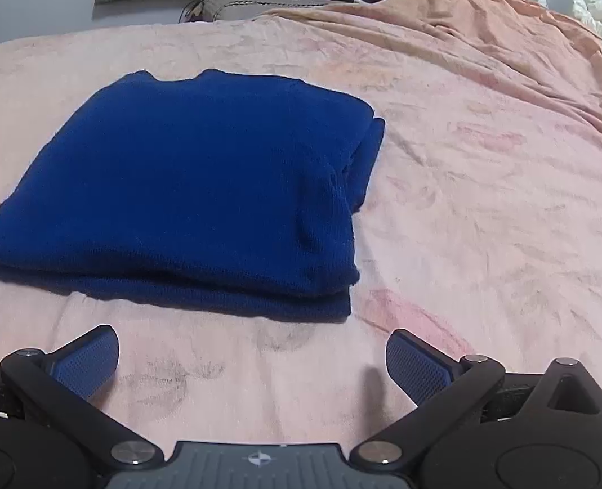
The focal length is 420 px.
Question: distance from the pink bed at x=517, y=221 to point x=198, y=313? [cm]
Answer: 20.9 centimetres

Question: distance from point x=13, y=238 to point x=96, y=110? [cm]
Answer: 14.4 centimetres

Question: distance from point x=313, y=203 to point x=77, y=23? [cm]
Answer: 148.7 centimetres

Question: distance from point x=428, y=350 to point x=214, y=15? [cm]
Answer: 118.2 centimetres

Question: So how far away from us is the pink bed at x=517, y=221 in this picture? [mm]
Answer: 254 millimetres

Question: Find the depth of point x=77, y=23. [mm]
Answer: 1199 millimetres

